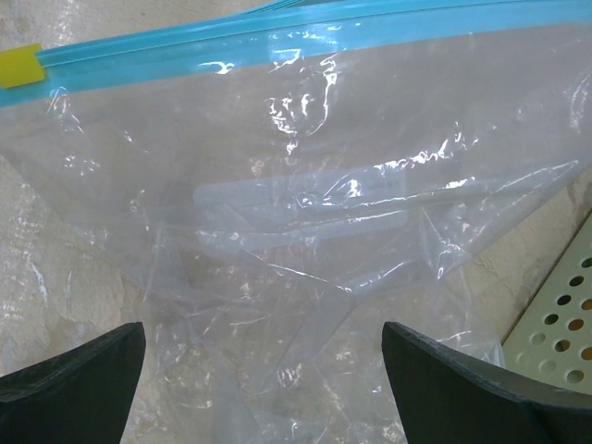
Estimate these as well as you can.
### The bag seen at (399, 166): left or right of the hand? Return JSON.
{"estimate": "right"}

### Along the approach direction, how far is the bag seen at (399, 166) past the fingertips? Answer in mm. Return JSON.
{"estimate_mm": 37}

